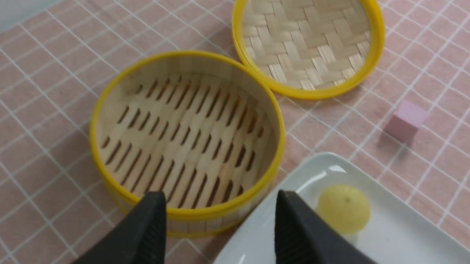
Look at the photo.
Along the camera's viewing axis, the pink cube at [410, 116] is 487 millimeters out.
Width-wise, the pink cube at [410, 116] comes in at 34 millimeters.
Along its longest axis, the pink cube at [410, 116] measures 49 millimeters.
